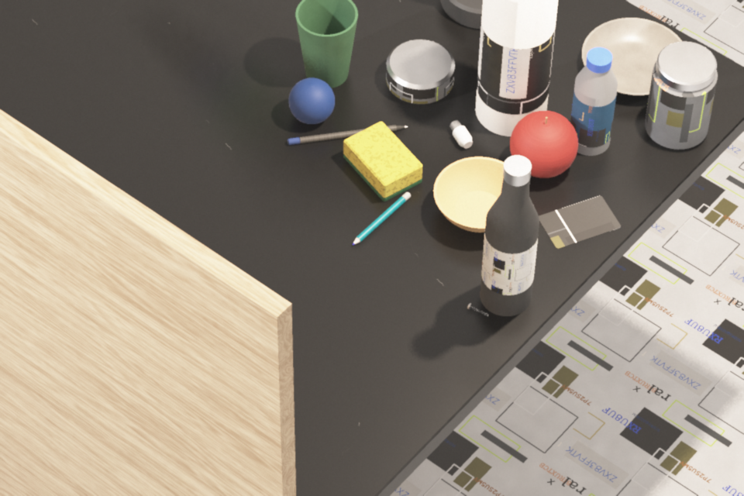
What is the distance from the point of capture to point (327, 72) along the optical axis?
9.716 ft

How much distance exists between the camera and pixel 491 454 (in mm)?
3627

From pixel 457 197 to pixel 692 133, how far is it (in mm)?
298

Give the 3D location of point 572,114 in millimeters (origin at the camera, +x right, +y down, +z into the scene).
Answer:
(242, -162, 2898)

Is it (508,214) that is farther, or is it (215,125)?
(215,125)

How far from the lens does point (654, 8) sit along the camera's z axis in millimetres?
4226

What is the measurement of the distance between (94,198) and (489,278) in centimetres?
63.7

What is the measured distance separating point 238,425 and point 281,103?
2.389 feet

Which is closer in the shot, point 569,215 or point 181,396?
point 181,396

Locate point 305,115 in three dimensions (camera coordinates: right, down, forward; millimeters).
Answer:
(-81, -161, 2917)

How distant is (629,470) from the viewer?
11.848ft

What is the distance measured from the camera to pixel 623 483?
11.801ft

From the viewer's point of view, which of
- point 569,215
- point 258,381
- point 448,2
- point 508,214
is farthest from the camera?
point 448,2

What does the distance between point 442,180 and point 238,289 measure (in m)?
0.736

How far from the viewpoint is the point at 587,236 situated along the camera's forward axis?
284.3cm

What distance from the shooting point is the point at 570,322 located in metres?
3.786

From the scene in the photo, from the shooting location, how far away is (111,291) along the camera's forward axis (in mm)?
2335
